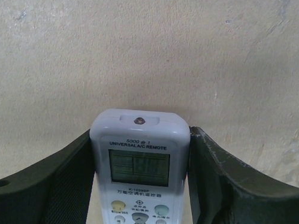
Straight-line distance, gripper fingertips to the white remote control at column 139, row 171 in cm?
Approx. 2.5cm
